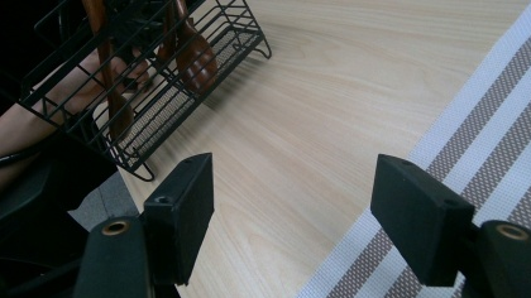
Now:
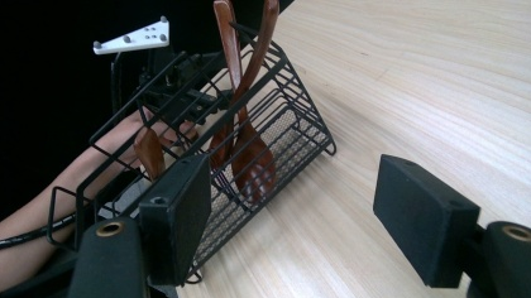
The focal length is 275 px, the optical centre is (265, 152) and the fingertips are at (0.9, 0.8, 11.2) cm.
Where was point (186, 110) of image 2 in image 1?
[135, 34]
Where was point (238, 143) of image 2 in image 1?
[180, 41]
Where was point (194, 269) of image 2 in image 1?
[140, 161]
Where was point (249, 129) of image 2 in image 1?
[188, 28]
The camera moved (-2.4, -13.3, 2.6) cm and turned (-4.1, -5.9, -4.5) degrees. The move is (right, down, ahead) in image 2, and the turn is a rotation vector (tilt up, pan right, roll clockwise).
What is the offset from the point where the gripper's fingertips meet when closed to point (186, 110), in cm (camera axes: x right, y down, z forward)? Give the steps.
In image 1: (135, 34)
Lens distortion: small
Without the rotation = (135, 34) rotated by (4.1, 5.9, 4.5) degrees = (175, 7)
Shift in y = 7 − 110 = -103 px
Pixels from centre = 7 − 152 = -145 px
Depth = (focal length × move down − pixels from centre × move ahead) ÷ shift = (275 × (-13.3) − (-145) × 2.6) ÷ (-103) = (-3657.5 − (-377)) ÷ (-103) = -3280.5 ÷ (-103) = 31.8 cm
Right of the camera = (x − centre x) × depth ÷ focal length = (186 − 265) × 31.8 ÷ 275 = -9.1 cm
Down from the camera = (y − centre y) × depth ÷ focal length = (110 − 152) × 31.8 ÷ 275 = -4.9 cm
From the fingertips = (right, down, depth) − fingertips = (-9.1, -4.9, 31.8) − (0.9, 0.8, 11.2) = (-10.0, -5.7, 20.6) cm
If I closed now, would that point be between the fingertips? no
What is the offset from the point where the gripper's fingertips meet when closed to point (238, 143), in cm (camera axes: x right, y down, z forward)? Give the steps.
In image 1: (180, 41)
Lens distortion: small
Without the rotation = (180, 41) rotated by (4.1, 5.9, 4.5) degrees = (218, 15)
Shift in y = 15 − 143 = -128 px
Pixels from centre = 15 − 152 = -137 px
Depth = (focal length × move down − pixels from centre × move ahead) ÷ shift = (275 × (-13.3) − (-137) × 2.6) ÷ (-128) = (-3657.5 − (-356.2)) ÷ (-128) = -3301.3 ÷ (-128) = 25.8 cm
Right of the camera = (x − centre x) × depth ÷ focal length = (238 − 265) × 25.8 ÷ 275 = -2.5 cm
Down from the camera = (y − centre y) × depth ÷ focal length = (143 − 152) × 25.8 ÷ 275 = -0.8 cm
From the fingertips = (right, down, depth) − fingertips = (-2.5, -0.8, 25.8) − (0.9, 0.8, 11.2) = (-3.4, -1.6, 14.6) cm
If I closed now, would that point be between the fingertips? no
